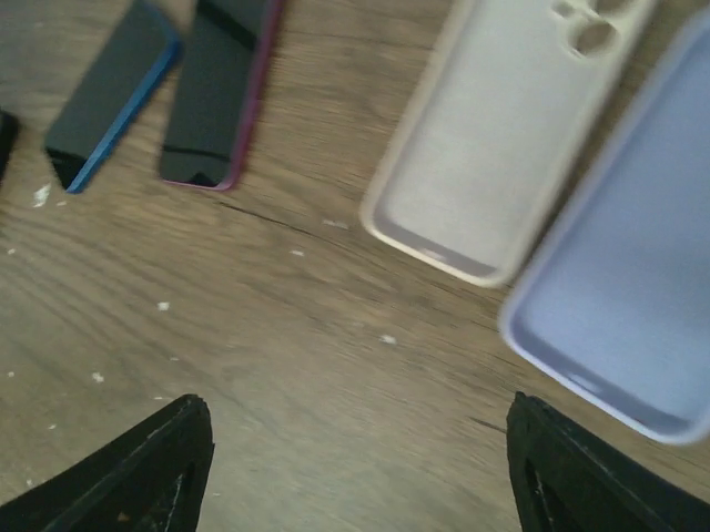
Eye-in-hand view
Could you check which is nearer to the camera, the point at (272, 193) or the point at (418, 509)?
Answer: the point at (418, 509)
How far away does the point at (474, 336) sit from the point where this was shot? Round it.
Answer: 8 inches
Say the depth of the point at (652, 444). Round it.
Answer: 6 inches
Tell me which of the point at (90, 246) and the point at (353, 381) is more distant from the lens.
Answer: the point at (90, 246)
depth of the point at (602, 484)
Round it.
Answer: 3 inches
